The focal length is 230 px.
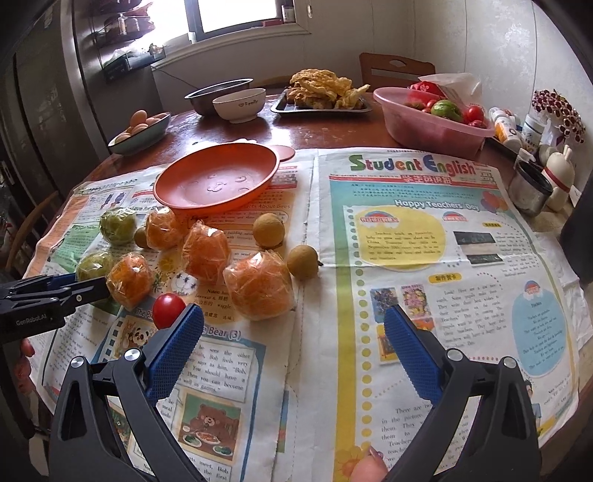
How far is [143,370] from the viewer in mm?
58

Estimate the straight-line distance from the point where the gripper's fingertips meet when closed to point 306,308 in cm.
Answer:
2.1

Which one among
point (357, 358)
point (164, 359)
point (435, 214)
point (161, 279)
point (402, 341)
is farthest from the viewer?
point (435, 214)

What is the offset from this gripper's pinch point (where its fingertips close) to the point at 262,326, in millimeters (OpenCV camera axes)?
(-22, 17, 12)

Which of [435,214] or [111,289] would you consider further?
[435,214]

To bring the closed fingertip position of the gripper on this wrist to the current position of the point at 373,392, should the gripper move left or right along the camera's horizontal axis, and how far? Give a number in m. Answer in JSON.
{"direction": "right", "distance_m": 0.046}

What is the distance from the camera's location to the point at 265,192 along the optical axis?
0.238 metres

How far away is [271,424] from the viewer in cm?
9.9

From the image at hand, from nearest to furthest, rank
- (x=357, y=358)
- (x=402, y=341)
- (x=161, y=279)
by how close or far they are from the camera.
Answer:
(x=402, y=341), (x=357, y=358), (x=161, y=279)

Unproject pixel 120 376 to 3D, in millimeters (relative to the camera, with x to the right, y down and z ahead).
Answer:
(-56, 43, 48)

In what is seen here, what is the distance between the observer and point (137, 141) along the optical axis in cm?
38.6

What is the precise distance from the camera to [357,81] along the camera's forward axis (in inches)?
40.53

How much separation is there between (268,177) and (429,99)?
1.241ft

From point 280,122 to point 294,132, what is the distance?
6.9cm

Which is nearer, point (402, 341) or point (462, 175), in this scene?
point (402, 341)

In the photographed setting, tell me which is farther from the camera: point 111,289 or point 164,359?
point 111,289

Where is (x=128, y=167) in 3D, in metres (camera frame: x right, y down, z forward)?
(-0.352, -0.166, 0.369)

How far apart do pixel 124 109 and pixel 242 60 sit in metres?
0.670

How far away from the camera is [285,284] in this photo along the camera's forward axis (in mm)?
129

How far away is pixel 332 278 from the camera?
0.162 metres

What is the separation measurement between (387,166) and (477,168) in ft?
0.469

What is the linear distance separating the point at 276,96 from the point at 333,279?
2.091 feet

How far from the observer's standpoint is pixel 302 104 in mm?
444

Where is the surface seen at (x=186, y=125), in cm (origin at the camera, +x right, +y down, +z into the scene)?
(-28.0, -31.2, 48.8)

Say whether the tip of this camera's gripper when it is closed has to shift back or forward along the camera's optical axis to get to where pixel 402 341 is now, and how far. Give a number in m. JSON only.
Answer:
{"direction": "back", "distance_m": 0.042}

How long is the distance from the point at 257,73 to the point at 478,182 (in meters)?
1.238

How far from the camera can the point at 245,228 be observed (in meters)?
0.203
